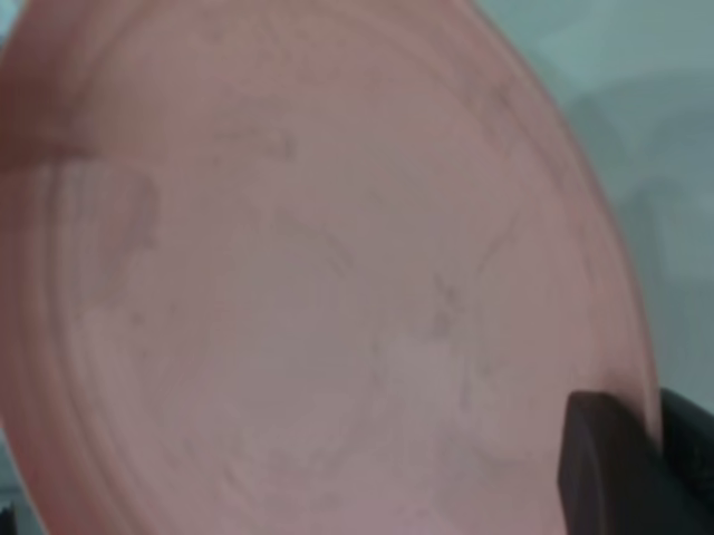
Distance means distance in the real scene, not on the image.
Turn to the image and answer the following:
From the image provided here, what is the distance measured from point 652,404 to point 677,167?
0.133 m

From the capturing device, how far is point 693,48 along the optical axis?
0.226 m

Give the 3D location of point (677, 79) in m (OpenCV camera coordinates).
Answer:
(0.109, -0.065, 0.229)

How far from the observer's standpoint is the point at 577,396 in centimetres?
12.2

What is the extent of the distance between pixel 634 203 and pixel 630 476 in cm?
16.4

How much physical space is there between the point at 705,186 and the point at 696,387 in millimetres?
64

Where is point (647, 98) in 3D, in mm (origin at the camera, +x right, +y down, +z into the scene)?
(103, -61, 238)

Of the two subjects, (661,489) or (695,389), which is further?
(695,389)

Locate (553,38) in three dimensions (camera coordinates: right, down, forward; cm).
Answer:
(8.1, -9.4, 27.4)

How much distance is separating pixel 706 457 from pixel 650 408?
0.015 metres

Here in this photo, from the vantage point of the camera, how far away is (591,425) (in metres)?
0.109

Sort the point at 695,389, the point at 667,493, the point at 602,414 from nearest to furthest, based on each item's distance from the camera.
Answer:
the point at 667,493, the point at 602,414, the point at 695,389

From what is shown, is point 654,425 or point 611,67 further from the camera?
point 611,67

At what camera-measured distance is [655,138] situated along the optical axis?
234 millimetres

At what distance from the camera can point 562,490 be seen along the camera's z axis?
0.123m

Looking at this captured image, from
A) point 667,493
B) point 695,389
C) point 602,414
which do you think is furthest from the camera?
point 695,389

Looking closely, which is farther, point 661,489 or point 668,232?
point 668,232

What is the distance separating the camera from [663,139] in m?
0.232

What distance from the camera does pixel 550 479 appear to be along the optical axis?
14.6cm

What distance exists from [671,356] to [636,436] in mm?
129

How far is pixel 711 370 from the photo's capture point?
0.211 m

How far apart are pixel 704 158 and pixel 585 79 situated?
0.060 metres

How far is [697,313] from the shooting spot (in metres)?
0.216
